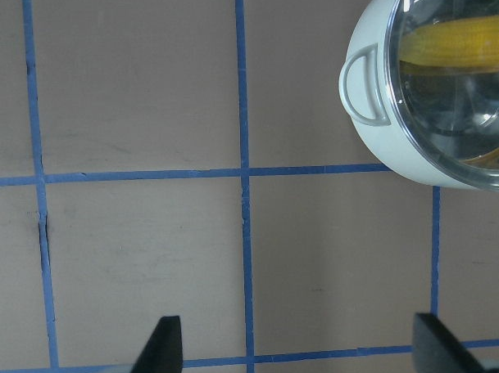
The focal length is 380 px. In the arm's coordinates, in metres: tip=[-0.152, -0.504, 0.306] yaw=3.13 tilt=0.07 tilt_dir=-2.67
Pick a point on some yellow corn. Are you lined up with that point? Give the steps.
Yellow corn: at (467, 42)
Where the gripper would land: (259, 215)
Gap right in the image ≈ 0.201 m
Gap up in the image ≈ 0.182 m
Image right, in the arm's axes = (cos(yaw), sin(yaw)) = (cos(3.13), sin(3.13)) = (-1.000, 0.012)
Image up, in the arm's axes = (-sin(yaw), cos(yaw)) = (-0.012, -1.000)
Move = gap right × image right + gap up × image up = 0.201 × (-1.000, 0.012) + 0.182 × (-0.012, -1.000) = (-0.203, -0.180) m
Target = tip + move = (-0.152, -0.504) + (-0.203, -0.180) = (-0.355, -0.684) m
Distance to move = √((-0.203)² + (-0.180)²) = 0.271 m
Lined up (within 0.02 m)? 0.271 ≥ 0.02, so no
